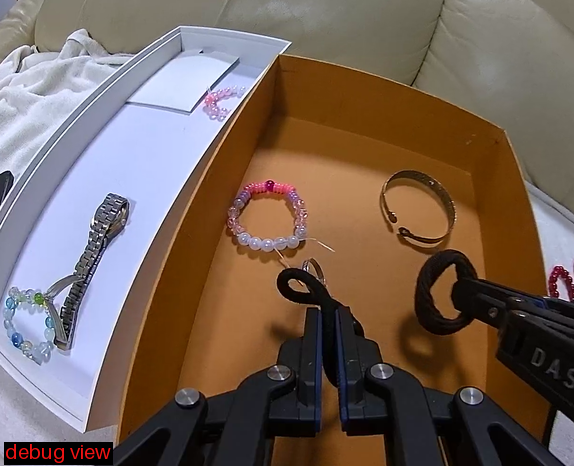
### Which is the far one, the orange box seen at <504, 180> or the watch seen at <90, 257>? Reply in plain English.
Looking at the orange box seen at <504, 180> and the watch seen at <90, 257>, the one further back is the orange box.

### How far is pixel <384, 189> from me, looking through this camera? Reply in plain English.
The distance between the camera and pixel <384, 189> comes out to 19.9 centimetres.

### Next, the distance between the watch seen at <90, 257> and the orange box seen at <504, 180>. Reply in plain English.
As the crow flies, the watch seen at <90, 257> to the orange box seen at <504, 180> is 30.1 centimetres.

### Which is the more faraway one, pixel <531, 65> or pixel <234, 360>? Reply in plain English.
Comparing pixel <531, 65> with pixel <234, 360>, the object at greater depth is pixel <531, 65>.

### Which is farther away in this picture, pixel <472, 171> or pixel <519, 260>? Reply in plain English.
Checking pixel <472, 171> against pixel <519, 260>, the farther from the camera turns out to be pixel <472, 171>.

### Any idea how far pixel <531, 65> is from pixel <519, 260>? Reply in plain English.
Measured point to point, pixel <531, 65> and pixel <519, 260> are 27.3 centimetres apart.

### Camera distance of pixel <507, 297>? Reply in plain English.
Measured from the camera, pixel <507, 297> is 10.4 centimetres away.

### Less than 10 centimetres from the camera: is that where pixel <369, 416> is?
yes

